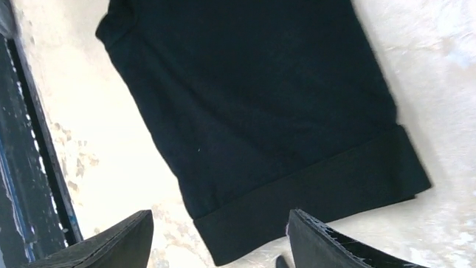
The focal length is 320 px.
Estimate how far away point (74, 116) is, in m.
0.328
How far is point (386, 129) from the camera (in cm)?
20.0
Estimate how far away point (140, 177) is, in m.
0.293
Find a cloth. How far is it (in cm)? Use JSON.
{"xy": [229, 32], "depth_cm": 24.0}
